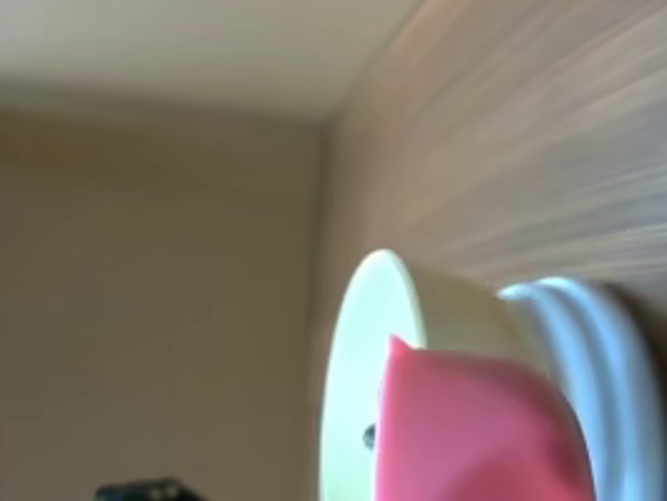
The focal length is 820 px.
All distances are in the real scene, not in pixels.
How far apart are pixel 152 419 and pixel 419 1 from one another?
2.087 feet

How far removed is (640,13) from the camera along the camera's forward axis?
1.145 feet

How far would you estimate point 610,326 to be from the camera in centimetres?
31.3

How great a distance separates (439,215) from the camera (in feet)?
1.961

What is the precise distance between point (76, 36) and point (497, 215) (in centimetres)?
56.0

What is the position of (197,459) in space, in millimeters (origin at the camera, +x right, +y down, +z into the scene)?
(-174, 270, 1059)

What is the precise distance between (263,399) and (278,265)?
177 mm

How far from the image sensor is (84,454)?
3.424ft

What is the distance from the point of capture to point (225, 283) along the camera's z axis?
108.4 cm

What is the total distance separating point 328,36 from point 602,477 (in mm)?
596

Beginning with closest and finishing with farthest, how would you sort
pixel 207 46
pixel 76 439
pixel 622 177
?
pixel 622 177 < pixel 207 46 < pixel 76 439

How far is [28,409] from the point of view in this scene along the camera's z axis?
1042mm

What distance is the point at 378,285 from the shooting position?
14.97 inches

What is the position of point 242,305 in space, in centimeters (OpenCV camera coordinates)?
(-11.7, 7.3, 108.4)

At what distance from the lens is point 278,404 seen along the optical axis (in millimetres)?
1080

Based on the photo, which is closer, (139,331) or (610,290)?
(610,290)

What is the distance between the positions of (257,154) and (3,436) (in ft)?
1.580

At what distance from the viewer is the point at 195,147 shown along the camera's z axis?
1093 mm

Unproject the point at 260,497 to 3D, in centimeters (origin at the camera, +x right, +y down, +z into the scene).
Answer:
(-9.4, 32.3, 106.7)

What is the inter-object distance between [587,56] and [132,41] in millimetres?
594

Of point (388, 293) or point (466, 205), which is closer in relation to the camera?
point (388, 293)

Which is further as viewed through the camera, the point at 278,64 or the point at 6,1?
the point at 278,64

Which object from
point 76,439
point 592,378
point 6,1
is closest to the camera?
point 592,378
